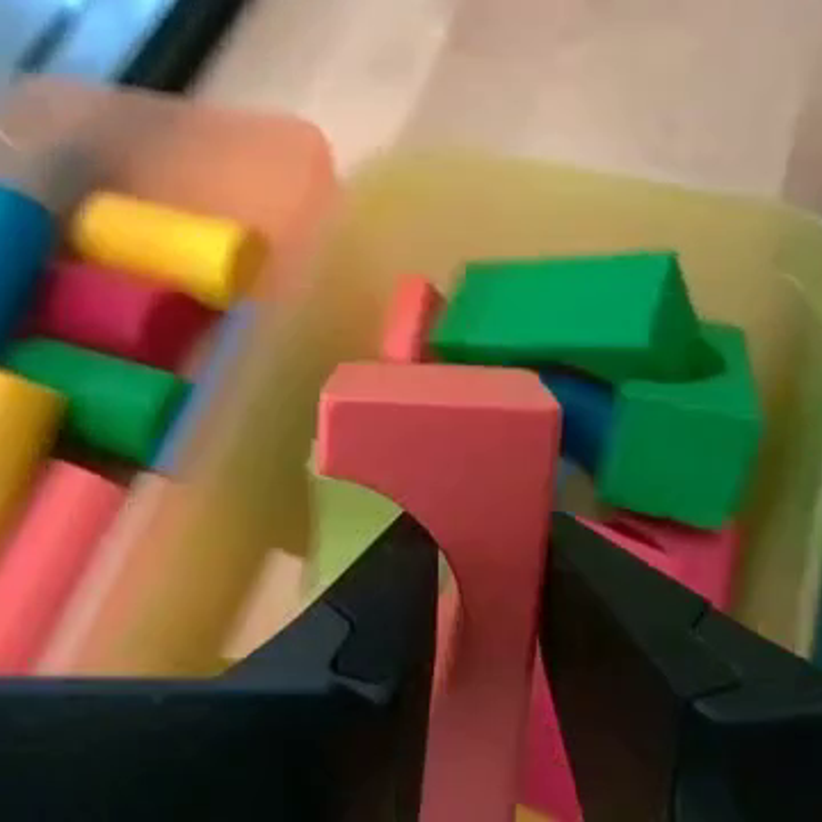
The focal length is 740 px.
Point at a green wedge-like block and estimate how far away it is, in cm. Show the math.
Pixel: (592, 316)
Opposite edges: (434, 327), (691, 314)
Span in pixels = sqrt((691 - 434)**2 + (327 - 314)**2) = 257 px
Actual span ~ 6.5 cm
Distance from the camera = focal length * actual span / span in pixels = 740 * 6.5 / 257 = 18.7 cm
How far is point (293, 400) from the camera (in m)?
0.193
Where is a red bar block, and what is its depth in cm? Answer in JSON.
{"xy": [14, 608], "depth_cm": 19.2}
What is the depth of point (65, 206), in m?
0.258
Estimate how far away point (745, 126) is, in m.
0.267
